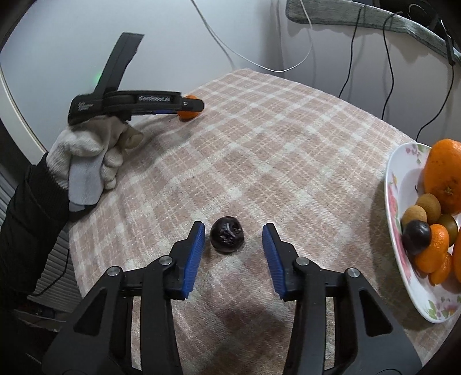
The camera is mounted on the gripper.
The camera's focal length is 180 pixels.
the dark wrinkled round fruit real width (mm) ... 24
